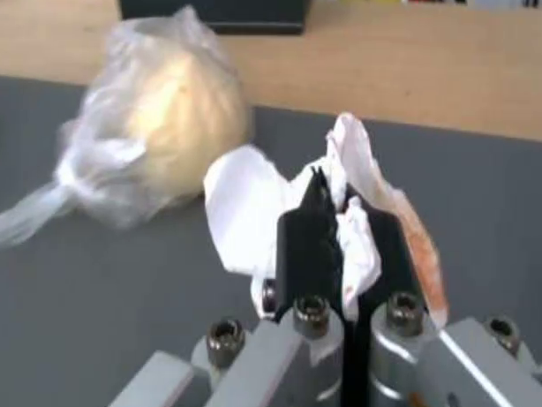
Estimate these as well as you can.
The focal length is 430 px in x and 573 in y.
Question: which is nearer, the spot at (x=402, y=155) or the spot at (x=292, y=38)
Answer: the spot at (x=402, y=155)

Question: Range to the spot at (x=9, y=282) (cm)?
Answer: 22.5 cm

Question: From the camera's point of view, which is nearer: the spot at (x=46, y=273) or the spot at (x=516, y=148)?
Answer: the spot at (x=46, y=273)

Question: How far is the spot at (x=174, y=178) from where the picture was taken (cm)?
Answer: 23.0 cm

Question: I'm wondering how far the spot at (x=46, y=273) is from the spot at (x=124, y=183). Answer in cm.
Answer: 5.4 cm

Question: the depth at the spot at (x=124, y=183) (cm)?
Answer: 22.4 cm

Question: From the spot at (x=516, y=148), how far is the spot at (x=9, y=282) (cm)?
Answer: 30.9 cm

